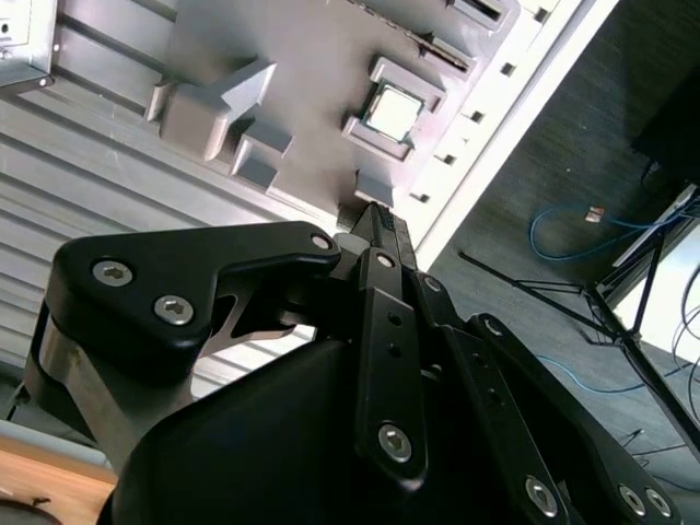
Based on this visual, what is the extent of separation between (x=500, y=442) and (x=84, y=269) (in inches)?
3.07

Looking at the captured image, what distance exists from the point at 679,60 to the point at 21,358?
146.5 cm

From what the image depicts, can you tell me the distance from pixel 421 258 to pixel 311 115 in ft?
0.55

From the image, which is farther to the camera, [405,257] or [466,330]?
[405,257]

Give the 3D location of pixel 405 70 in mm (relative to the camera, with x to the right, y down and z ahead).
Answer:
(41, -136, 312)

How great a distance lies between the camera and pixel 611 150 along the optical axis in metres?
1.19

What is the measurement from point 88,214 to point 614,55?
3.980ft

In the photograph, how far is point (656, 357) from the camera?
55.95 inches

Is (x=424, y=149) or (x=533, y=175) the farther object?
(x=533, y=175)

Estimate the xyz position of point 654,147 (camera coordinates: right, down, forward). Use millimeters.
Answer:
(780, -286, 1092)

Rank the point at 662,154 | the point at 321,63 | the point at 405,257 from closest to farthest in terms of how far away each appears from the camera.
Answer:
the point at 405,257 < the point at 321,63 < the point at 662,154

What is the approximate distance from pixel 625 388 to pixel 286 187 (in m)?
1.79

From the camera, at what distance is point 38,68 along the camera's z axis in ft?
1.09

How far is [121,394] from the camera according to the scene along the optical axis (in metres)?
0.07

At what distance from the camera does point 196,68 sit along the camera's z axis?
33.0 centimetres

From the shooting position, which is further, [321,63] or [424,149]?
[424,149]

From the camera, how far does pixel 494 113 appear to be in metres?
0.34

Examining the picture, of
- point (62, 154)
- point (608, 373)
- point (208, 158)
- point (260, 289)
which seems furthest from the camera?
point (608, 373)

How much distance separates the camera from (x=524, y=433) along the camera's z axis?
80 mm

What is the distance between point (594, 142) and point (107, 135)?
3.994ft

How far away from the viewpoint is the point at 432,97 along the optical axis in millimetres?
323

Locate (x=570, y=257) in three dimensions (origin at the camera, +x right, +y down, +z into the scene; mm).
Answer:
(709, -5, 1379)

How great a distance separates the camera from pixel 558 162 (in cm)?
121.6
